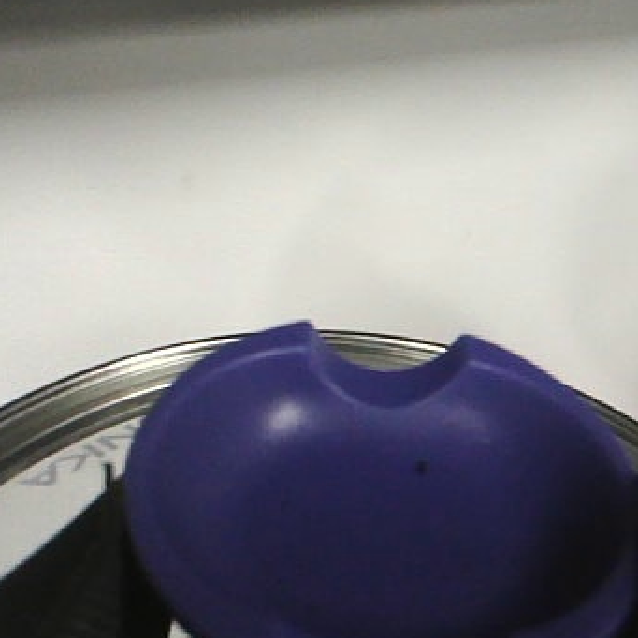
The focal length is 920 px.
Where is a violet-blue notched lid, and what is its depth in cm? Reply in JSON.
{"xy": [403, 545], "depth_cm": 11.1}
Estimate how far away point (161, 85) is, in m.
0.273
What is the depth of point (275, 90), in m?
0.288
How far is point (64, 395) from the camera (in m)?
0.180
